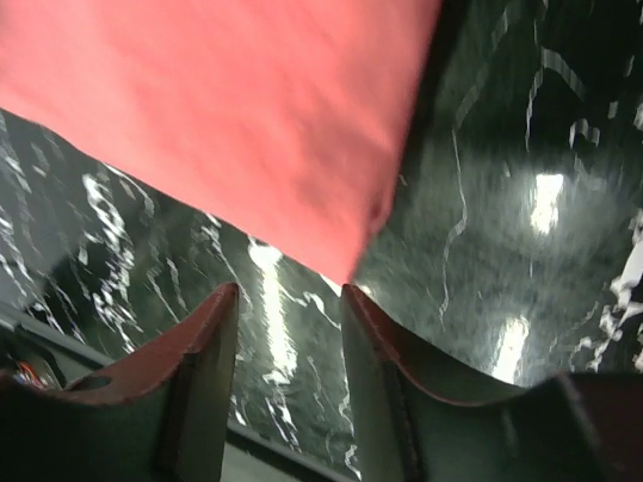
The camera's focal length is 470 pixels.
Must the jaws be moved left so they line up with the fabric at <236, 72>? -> yes
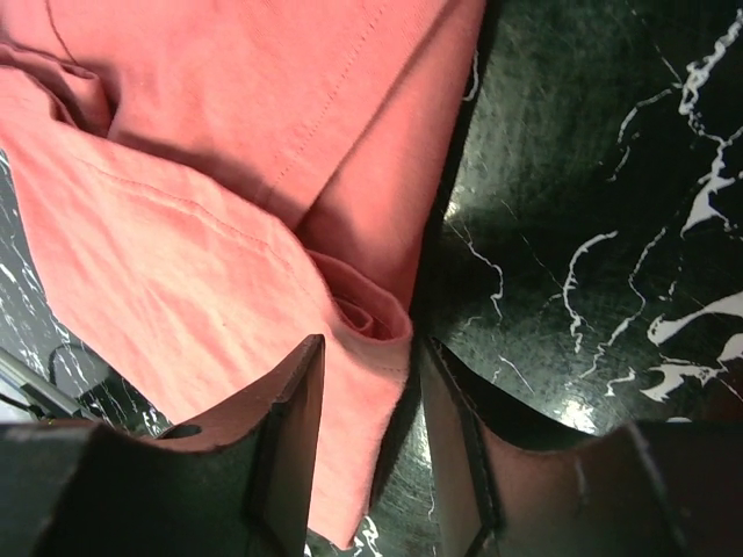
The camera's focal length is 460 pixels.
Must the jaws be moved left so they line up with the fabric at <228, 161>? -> yes
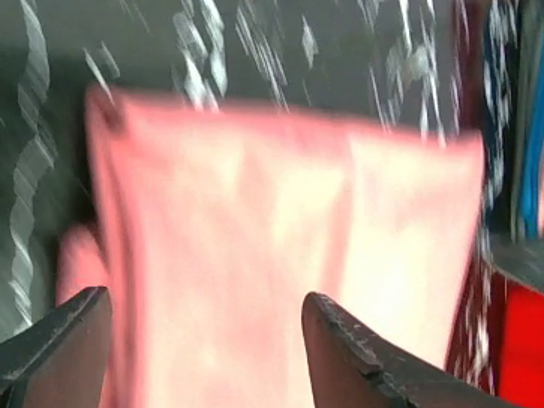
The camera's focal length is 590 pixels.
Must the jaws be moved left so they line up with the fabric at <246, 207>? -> no
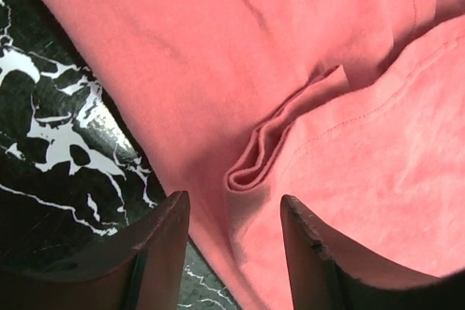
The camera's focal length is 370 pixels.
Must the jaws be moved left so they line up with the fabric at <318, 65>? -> no
